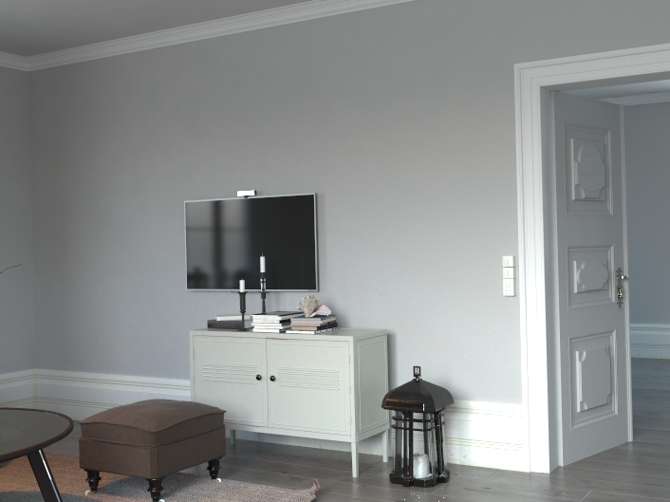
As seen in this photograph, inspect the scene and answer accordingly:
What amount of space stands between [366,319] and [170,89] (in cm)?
217

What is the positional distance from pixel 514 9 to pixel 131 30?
268 centimetres

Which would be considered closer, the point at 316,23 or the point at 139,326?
the point at 316,23

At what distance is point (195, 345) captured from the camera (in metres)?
5.09

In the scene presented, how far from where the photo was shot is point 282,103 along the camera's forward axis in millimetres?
5358

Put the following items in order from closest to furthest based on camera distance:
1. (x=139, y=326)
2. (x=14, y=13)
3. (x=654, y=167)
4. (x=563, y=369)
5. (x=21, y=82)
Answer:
1. (x=563, y=369)
2. (x=14, y=13)
3. (x=139, y=326)
4. (x=21, y=82)
5. (x=654, y=167)

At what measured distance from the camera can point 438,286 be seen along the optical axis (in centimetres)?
479

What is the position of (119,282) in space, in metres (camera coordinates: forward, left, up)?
(6.15, 1.55, -0.22)

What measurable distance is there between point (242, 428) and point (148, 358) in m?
1.38

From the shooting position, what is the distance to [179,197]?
19.1 ft

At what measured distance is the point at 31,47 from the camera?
6.24 metres

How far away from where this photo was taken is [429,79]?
189 inches

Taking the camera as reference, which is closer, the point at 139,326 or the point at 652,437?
the point at 652,437

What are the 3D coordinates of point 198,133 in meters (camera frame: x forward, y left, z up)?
(5.73, 0.92, 0.79)

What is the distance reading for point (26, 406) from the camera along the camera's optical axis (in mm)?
6518

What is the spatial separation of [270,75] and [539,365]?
2482mm

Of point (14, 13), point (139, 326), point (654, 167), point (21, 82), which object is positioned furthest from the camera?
point (654, 167)

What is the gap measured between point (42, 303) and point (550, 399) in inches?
158

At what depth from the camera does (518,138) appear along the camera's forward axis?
14.7 ft

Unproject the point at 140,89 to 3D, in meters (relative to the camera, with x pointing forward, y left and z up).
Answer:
(6.01, 1.37, 1.14)

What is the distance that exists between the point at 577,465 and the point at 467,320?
1.00 meters

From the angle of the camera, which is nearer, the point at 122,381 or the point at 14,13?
the point at 14,13

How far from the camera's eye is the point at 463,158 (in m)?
4.70
